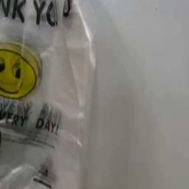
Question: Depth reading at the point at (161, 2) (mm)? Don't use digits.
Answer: Four hundred twenty millimetres.

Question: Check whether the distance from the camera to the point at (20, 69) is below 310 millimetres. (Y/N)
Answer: N.

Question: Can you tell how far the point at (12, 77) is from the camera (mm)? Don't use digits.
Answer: Four hundred six millimetres.

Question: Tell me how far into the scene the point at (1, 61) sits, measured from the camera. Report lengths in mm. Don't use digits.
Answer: Four hundred five millimetres.

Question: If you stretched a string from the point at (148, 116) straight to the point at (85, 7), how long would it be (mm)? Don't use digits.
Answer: One hundred seventy-seven millimetres.

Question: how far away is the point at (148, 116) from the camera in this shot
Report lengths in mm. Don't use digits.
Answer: Four hundred twenty-nine millimetres.

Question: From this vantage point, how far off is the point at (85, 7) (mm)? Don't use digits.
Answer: Three hundred sixty-three millimetres.

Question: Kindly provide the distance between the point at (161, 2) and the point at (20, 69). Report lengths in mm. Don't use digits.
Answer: Two hundred fifty-one millimetres.

